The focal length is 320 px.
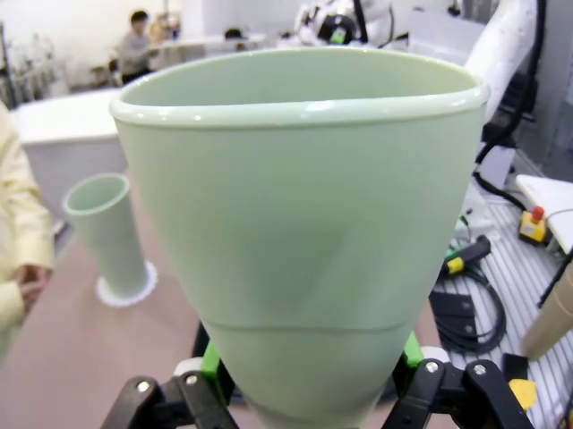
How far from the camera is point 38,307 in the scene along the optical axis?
38.8 centimetres

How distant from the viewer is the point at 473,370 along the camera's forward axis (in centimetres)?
8.5

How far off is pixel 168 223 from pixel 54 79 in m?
4.846

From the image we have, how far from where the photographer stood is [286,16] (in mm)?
3673

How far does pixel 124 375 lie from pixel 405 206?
39.4cm

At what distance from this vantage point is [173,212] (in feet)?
0.213

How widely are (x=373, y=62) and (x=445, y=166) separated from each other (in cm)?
6.0

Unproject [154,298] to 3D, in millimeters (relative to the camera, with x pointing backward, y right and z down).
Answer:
(-426, -187, 112)

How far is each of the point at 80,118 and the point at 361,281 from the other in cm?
133.6

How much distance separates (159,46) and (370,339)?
3465 millimetres

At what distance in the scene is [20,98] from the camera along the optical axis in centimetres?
283.6

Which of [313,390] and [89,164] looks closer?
[313,390]

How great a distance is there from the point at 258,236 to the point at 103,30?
4612 millimetres

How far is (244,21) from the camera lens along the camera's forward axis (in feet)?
12.209

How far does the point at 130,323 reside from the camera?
0.389 meters

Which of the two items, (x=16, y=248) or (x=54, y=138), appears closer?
(x=16, y=248)

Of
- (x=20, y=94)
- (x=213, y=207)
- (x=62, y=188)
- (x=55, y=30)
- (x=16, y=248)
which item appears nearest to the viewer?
(x=213, y=207)

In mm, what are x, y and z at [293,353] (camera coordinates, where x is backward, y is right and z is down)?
(-80, 2, 35)

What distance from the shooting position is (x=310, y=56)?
0.109 metres

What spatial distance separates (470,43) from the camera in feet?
5.025

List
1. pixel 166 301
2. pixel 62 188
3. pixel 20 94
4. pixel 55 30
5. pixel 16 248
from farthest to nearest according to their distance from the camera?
1. pixel 55 30
2. pixel 20 94
3. pixel 62 188
4. pixel 16 248
5. pixel 166 301

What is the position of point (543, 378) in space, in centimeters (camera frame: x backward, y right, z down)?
(-43.1, 50.0, 30.9)

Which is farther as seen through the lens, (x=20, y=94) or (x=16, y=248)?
(x=20, y=94)
